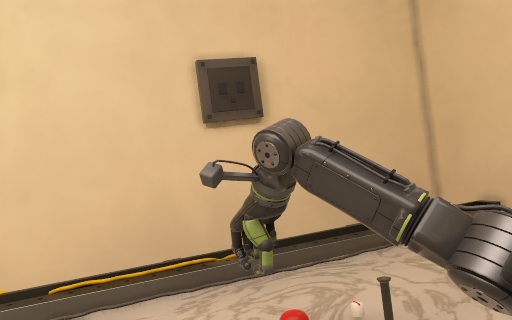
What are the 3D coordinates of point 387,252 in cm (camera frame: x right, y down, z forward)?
(43.1, 30.3, 143.1)

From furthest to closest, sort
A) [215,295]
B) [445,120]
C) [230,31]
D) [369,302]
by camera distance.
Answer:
[445,120]
[230,31]
[215,295]
[369,302]

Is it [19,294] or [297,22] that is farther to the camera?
[297,22]

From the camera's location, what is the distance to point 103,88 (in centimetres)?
157.7

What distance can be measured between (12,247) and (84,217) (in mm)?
243

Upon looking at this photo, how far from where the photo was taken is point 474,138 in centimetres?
177.5

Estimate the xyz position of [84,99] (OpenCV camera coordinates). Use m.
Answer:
(-0.611, -0.215, 1.555)

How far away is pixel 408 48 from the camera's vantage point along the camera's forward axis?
6.563ft

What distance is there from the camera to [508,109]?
5.282ft

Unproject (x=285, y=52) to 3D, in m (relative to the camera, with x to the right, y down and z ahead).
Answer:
(0.122, -0.445, 1.807)

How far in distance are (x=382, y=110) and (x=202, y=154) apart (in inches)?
32.95

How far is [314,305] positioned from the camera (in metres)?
1.029

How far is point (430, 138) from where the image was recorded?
2016 millimetres

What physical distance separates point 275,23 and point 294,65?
0.616ft

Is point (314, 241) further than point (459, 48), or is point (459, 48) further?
point (459, 48)

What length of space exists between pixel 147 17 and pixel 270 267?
4.203 feet

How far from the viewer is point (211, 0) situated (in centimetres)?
171.6

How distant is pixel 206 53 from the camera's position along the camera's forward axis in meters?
1.702

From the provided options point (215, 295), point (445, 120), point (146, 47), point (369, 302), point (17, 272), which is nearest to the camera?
point (369, 302)

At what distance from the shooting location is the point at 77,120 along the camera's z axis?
154.5cm

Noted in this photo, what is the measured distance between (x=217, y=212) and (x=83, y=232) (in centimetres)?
48.6

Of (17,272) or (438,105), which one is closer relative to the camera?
(17,272)

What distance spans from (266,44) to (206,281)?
977 millimetres
